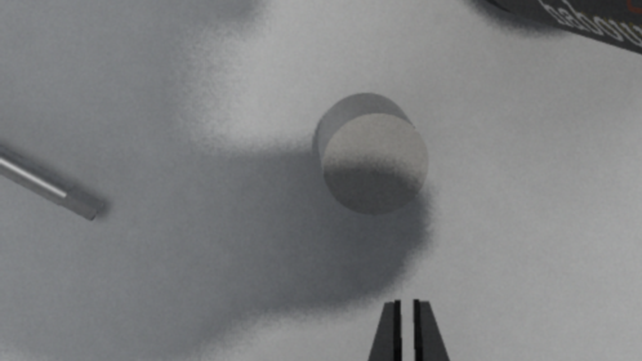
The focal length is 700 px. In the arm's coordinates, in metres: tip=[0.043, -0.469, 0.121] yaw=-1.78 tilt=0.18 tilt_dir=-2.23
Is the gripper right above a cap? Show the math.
Cap: at (371, 155)
Where the gripper would land: (361, 189)
Error right in the picture ~ 0.001 m
Error up in the picture ~ 0.021 m
Picture right, in the arm's axes = (cos(yaw), sin(yaw)) = (cos(-1.78), sin(-1.78)) = (-0.208, -0.978)
Picture up, in the arm's axes = (-sin(yaw), cos(yaw)) = (0.978, -0.208)
Move = error right * picture right + error up * picture up = 0.001 * (-0.208, -0.978) + 0.021 * (0.978, -0.208) = (0.020, -0.005) m
New position = tip + move = (0.043, -0.469) + (0.020, -0.005) = (0.063, -0.474) m
Distance to move = sqrt(0.020**2 + (-0.005)**2) = 0.021 m
Lined up (within 0.02 m)? 0.021 >= 0.02, so no
